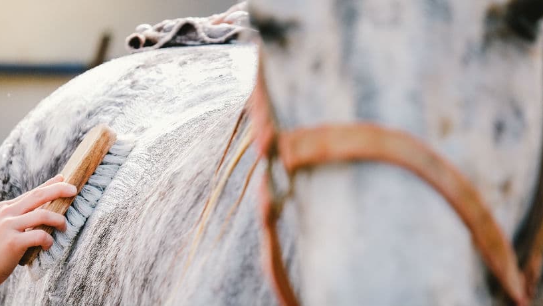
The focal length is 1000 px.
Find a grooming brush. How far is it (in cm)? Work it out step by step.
Location: (92, 186)
Endpoints: (36, 269), (113, 132)
Size in the image = sqrt((113 - 36)^2 + (269 - 132)^2) = 157 px
Actual size: about 17.5 cm
Distance from the camera = focal length * actual size / size in the image = 1000 * 17.5 / 157 = 111.5 cm
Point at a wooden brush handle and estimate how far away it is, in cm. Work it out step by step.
Location: (78, 173)
Endpoints: (22, 264), (106, 125)
Size in the image = sqrt((106 - 22)^2 + (264 - 125)^2) = 162 px
Actual size: about 18.0 cm
Distance from the camera = focal length * actual size / size in the image = 1000 * 18.0 / 162 = 111.1 cm
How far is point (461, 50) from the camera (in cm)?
63.7
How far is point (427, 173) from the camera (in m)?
0.630
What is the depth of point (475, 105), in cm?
63.6
